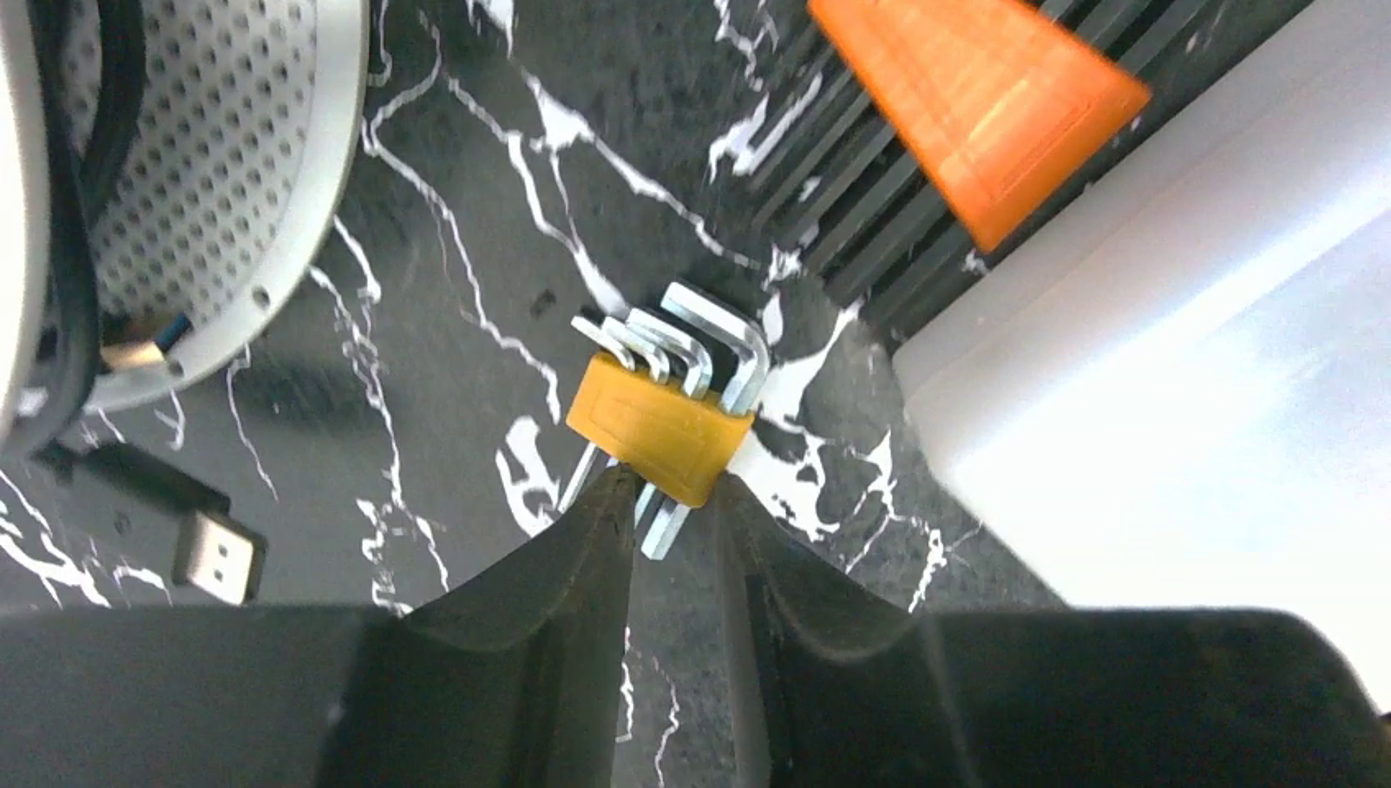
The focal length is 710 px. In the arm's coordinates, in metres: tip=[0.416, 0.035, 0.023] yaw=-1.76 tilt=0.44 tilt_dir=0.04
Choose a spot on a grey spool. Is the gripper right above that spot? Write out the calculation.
Grey spool: at (210, 230)
Going straight down, the gripper lands at: (671, 485)
Error right in the picture ≈ -0.088 m
Error up in the picture ≈ 0.051 m
Picture right, in the arm's axes = (cos(yaw), sin(yaw)) = (cos(-1.76), sin(-1.76)) = (-0.188, -0.982)
Picture up, in the arm's axes = (-sin(yaw), cos(yaw)) = (0.982, -0.188)
Move = error right × picture right + error up × picture up = -0.088 × (-0.188, -0.982) + 0.051 × (0.982, -0.188) = (0.067, 0.077) m
New position = tip + move = (0.416, 0.035) + (0.067, 0.077) = (0.483, 0.112) m
Length of the move = √(0.067² + 0.077²) = 0.102 m
Lined up (within 0.02 m)? 0.102 ≥ 0.02, so no
